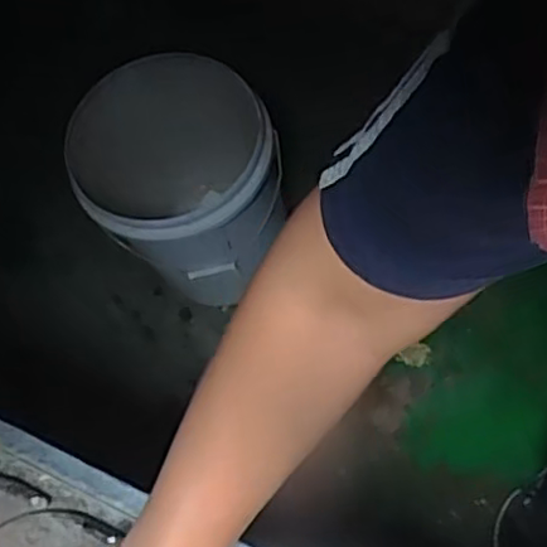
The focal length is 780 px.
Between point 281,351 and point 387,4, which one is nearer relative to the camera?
point 281,351

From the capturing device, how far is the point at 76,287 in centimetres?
154.3

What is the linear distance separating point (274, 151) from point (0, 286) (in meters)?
0.582

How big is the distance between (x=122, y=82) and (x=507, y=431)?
0.858 m

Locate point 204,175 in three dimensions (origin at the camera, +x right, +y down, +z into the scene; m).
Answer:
(-0.125, -0.185, 1.546)

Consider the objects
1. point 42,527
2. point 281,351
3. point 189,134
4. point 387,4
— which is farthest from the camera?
point 189,134

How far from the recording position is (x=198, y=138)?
146.6 centimetres

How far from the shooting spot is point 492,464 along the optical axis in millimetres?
1320

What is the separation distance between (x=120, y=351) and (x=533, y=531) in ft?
2.678

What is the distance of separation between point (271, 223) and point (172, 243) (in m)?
0.169

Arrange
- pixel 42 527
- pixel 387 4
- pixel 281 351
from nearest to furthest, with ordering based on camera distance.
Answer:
pixel 281 351
pixel 42 527
pixel 387 4

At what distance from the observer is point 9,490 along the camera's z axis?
0.690 meters

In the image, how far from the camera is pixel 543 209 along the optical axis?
255mm

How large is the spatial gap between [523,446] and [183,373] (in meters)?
0.653

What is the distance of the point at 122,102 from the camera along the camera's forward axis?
1.327 meters

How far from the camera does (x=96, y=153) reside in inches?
55.26

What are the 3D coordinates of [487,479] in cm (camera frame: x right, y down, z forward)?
(37.9, 36.7, 132.1)

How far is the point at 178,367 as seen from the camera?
4.972 ft

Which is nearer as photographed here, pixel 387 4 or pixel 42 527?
pixel 42 527

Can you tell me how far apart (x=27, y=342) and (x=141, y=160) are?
1.268 ft

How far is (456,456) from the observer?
1.307m

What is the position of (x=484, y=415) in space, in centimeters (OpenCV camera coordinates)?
(36.4, 24.5, 129.0)
